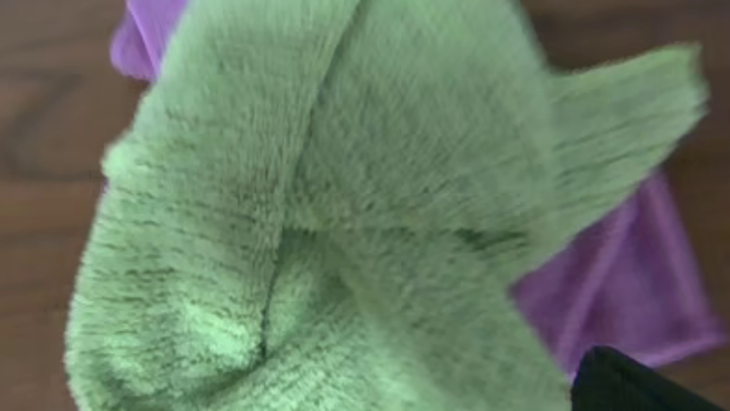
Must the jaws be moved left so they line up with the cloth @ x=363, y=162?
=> No
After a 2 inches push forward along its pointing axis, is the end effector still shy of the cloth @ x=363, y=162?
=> Yes
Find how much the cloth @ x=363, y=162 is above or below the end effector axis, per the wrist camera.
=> 0.3 inches up
